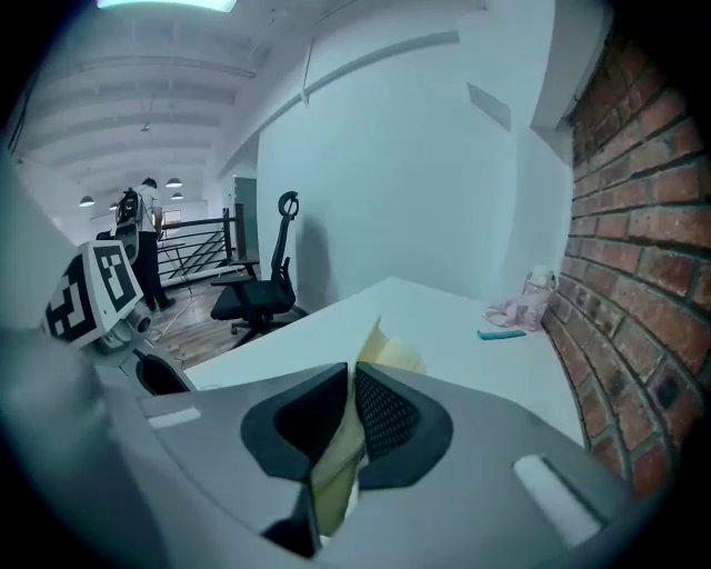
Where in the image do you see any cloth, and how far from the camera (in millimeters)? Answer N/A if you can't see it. (x=382, y=353), 107 millimetres
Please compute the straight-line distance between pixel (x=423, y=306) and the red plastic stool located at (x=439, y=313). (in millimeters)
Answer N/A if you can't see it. N/A
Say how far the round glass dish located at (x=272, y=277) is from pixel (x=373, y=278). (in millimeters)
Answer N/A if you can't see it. N/A
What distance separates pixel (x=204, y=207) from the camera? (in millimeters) 3004
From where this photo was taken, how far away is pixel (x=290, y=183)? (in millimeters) 1342
